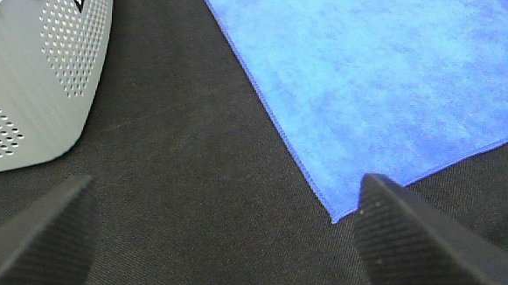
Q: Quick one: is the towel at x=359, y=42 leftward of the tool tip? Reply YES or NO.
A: NO
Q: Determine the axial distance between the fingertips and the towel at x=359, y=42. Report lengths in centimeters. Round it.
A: about 40 centimeters
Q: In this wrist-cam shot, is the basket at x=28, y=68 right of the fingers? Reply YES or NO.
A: NO
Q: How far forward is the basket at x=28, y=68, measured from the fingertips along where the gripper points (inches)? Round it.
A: about 10 inches
